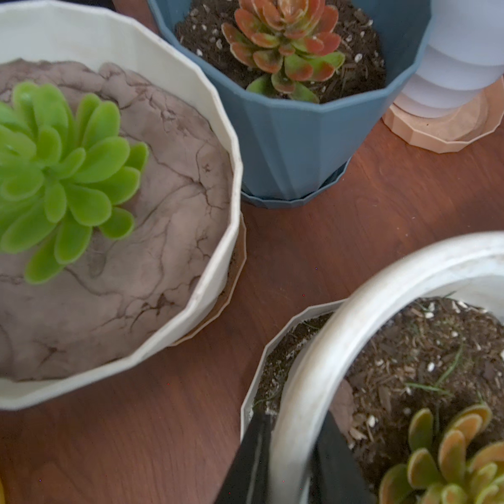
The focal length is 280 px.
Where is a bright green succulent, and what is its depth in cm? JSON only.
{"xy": [48, 172], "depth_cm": 10.1}
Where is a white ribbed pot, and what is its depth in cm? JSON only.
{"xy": [485, 34], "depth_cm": 18.7}
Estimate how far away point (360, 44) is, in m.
0.168
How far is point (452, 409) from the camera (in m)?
0.123
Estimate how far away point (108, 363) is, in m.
0.098
